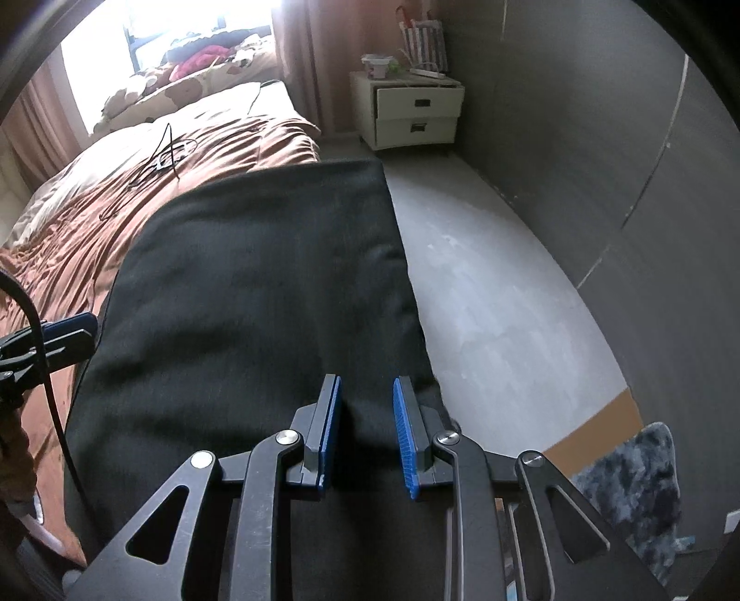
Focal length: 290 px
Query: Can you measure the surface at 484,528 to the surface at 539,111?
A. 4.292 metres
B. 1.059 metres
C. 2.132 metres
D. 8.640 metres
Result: B
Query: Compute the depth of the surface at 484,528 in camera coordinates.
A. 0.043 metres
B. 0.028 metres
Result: A
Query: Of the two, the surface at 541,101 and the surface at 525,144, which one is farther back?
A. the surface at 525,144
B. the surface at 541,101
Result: A
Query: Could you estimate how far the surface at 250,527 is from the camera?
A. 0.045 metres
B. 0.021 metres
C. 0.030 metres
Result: A
